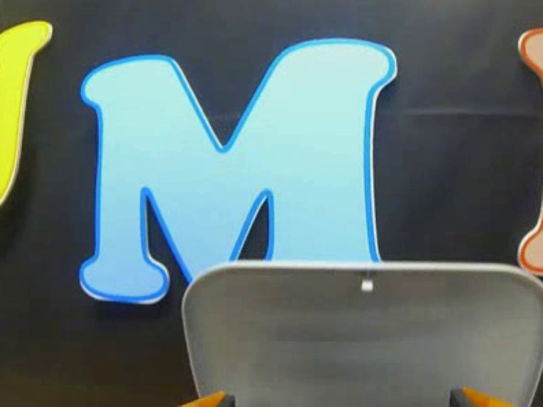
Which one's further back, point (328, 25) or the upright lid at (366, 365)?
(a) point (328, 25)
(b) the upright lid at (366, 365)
(a) point (328, 25)
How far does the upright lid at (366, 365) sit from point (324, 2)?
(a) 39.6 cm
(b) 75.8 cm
(a) 39.6 cm
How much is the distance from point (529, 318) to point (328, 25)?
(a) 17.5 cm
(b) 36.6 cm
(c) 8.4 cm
(b) 36.6 cm
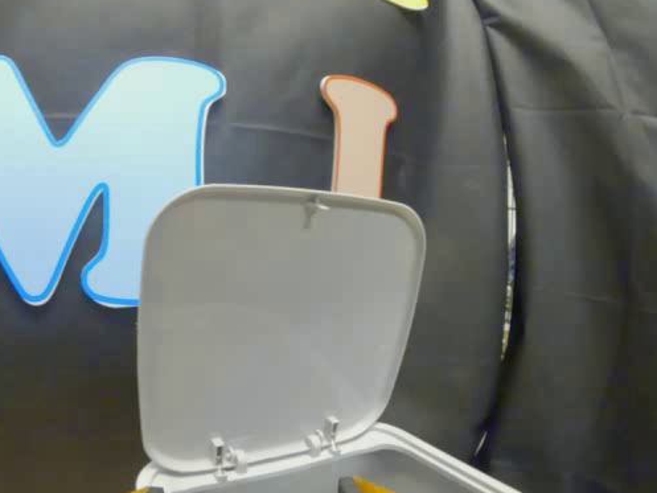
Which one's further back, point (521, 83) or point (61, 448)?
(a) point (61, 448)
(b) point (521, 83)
(b) point (521, 83)
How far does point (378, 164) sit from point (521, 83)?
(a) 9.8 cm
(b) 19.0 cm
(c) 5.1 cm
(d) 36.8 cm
(d) 36.8 cm
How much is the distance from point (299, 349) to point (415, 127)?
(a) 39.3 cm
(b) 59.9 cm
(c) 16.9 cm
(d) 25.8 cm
(b) 59.9 cm
